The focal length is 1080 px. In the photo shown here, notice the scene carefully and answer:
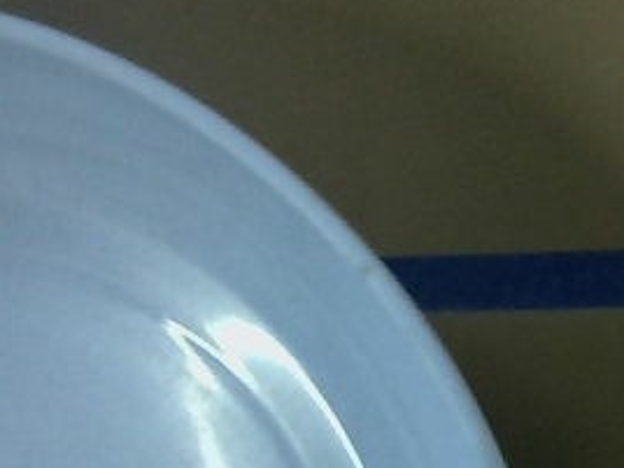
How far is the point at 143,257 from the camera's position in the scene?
0.617ft

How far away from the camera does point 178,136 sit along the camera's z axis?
175 mm

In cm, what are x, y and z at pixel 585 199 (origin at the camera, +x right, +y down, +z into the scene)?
(4.5, -0.6, 17.7)

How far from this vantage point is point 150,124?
0.176 m

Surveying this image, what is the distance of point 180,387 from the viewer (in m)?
0.193

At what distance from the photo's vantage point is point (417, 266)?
18.4 centimetres

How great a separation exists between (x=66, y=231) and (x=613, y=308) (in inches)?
3.66

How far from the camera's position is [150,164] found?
7.09 inches

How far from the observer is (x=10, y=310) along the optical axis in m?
0.197

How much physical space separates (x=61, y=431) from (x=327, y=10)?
0.088 meters

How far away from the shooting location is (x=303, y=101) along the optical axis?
0.610 ft

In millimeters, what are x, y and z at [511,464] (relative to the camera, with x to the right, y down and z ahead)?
(34, 40, 184)

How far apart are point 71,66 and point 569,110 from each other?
7.9 centimetres

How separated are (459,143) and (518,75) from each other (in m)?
0.015

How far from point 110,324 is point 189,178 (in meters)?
0.032

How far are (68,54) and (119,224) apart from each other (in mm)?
29

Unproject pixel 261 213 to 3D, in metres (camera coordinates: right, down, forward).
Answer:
(-0.008, -0.003, 0.176)

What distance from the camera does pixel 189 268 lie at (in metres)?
0.187
